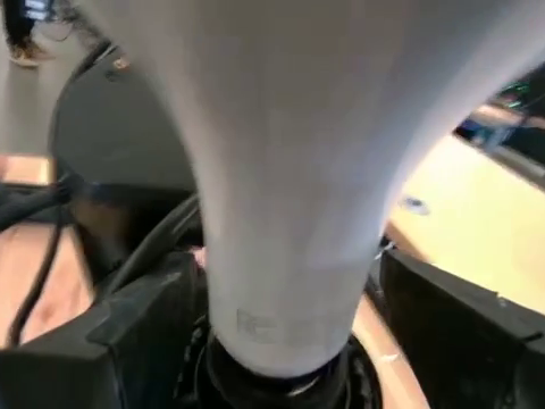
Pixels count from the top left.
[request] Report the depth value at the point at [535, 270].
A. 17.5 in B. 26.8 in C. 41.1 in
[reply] B. 26.8 in
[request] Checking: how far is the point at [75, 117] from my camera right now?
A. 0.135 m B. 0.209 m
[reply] A. 0.135 m
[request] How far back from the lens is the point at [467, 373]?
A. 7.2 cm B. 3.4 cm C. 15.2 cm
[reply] A. 7.2 cm
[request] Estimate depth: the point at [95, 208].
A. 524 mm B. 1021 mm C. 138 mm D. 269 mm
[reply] C. 138 mm
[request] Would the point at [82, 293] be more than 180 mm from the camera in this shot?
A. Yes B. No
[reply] A. Yes
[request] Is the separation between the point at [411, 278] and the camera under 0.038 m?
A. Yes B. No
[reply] B. No
